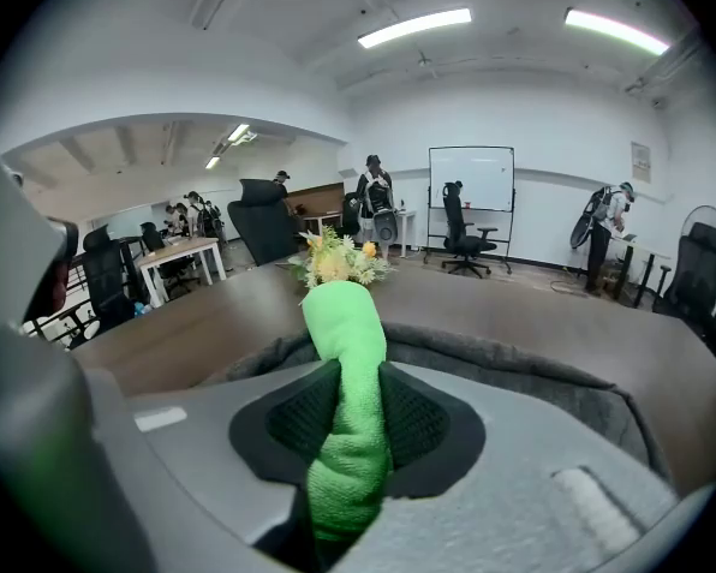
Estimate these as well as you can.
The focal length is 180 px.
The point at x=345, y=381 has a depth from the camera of 9.9 cm.
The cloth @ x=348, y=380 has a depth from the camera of 9.9 cm.
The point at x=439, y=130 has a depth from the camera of 206.2 cm.
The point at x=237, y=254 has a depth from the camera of 407.7 cm.
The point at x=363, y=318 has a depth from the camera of 11.7 cm.
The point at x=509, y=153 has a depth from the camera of 156.5 cm.
